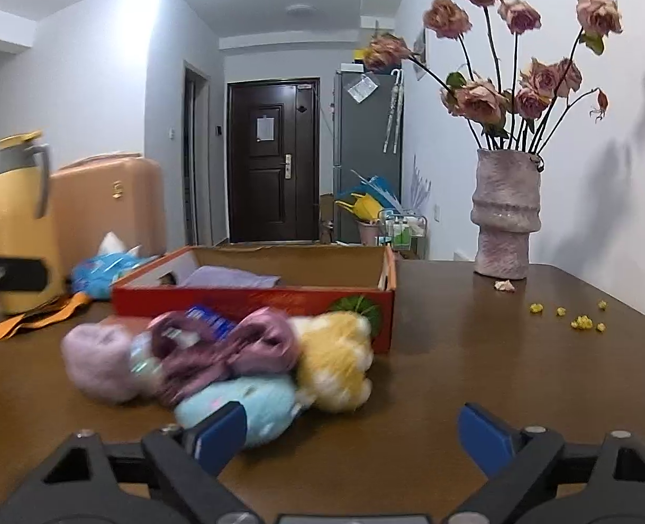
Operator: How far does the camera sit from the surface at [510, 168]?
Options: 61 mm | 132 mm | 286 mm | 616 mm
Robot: 616 mm
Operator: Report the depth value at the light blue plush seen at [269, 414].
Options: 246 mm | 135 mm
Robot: 246 mm
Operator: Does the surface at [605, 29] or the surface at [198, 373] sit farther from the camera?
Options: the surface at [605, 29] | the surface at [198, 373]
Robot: the surface at [605, 29]
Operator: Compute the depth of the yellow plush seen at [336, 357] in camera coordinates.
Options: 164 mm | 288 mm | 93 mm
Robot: 288 mm
